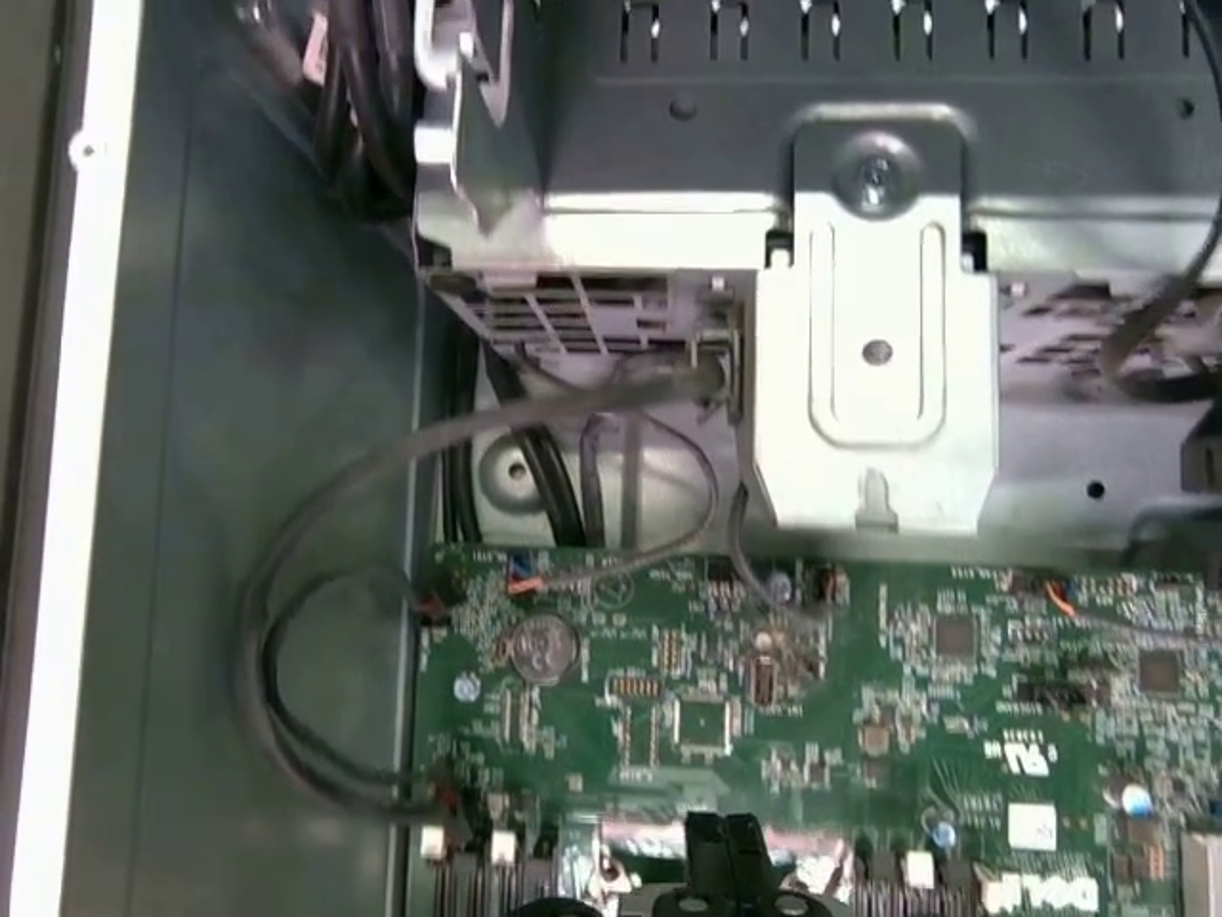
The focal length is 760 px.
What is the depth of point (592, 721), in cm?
23.0
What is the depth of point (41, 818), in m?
0.088
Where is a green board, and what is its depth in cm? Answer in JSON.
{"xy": [930, 707], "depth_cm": 22.3}
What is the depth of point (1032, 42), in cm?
15.2
